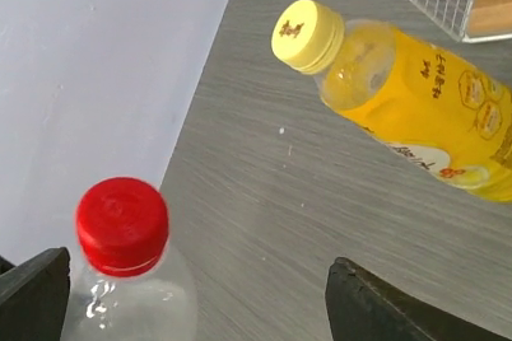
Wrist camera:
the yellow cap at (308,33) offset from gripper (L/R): 4.8 cm to the right
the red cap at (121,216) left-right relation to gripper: left
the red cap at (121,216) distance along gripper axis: 2.2 cm
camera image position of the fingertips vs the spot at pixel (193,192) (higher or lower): lower
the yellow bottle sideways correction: 12.3 cm to the right
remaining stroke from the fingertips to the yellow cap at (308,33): 11.6 cm
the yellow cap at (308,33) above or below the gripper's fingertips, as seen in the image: above
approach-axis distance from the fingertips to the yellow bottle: 11.6 cm
